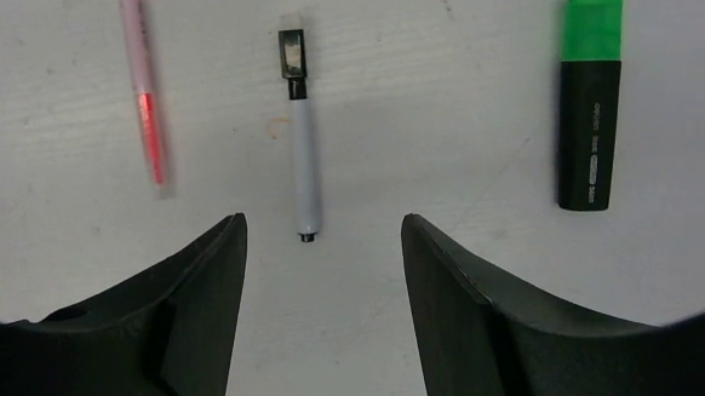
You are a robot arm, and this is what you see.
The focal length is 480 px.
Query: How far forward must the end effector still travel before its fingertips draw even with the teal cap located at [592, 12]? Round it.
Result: 0.11 meters
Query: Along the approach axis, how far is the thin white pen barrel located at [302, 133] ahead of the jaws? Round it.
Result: 0.08 meters
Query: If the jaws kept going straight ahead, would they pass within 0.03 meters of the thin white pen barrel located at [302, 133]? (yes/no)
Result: No
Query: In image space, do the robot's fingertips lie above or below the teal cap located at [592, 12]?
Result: Below
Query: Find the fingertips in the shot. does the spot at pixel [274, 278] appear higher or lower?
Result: Lower
